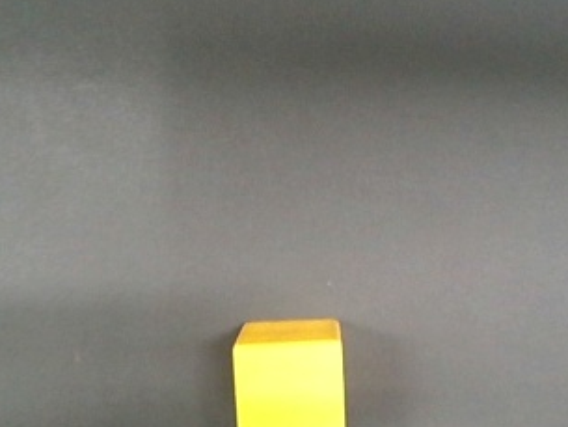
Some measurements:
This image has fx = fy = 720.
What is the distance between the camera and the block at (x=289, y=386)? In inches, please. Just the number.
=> 12.8
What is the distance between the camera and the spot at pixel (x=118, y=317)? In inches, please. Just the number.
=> 14.9
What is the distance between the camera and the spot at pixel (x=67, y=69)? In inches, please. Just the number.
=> 14.6
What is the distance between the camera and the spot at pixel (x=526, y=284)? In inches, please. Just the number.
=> 14.5
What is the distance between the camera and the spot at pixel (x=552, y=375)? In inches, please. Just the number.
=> 14.6
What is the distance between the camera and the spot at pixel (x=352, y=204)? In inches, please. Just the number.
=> 14.6
